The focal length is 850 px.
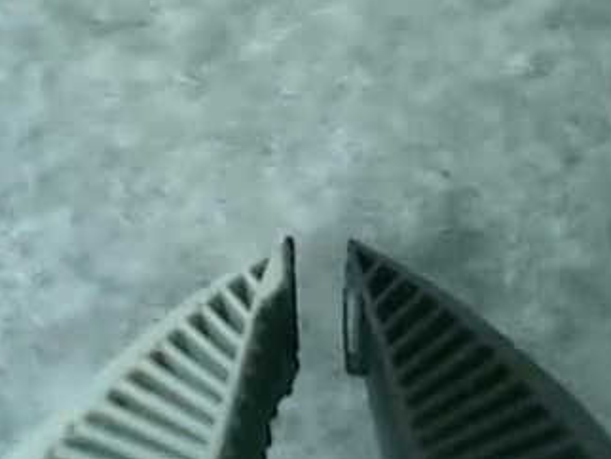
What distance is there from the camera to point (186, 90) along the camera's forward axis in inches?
7.10

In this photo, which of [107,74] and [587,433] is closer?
[587,433]

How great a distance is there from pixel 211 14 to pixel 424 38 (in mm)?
46

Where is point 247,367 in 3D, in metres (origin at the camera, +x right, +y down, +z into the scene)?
(-0.007, 0.017, 0.110)

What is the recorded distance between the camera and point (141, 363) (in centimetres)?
10.9

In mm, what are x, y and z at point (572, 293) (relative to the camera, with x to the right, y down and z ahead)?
(53, 13, 168)

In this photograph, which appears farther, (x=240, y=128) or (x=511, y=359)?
(x=240, y=128)

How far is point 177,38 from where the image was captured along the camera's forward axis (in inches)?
7.20

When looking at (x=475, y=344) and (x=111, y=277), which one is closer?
(x=475, y=344)

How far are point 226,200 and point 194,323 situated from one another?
0.196ft

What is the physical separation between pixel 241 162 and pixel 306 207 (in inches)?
0.64

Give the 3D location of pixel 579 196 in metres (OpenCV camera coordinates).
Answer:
(0.056, -0.007, 0.171)

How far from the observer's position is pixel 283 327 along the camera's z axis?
0.129 meters

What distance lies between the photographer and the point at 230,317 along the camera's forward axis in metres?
0.122

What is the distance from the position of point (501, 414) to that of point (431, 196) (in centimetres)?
8.2

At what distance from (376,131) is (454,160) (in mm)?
17

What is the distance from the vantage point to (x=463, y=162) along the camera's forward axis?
0.174 metres

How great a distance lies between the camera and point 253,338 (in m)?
0.114

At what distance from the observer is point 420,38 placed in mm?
180

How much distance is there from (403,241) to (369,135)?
24mm

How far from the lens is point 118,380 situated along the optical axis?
0.349 ft
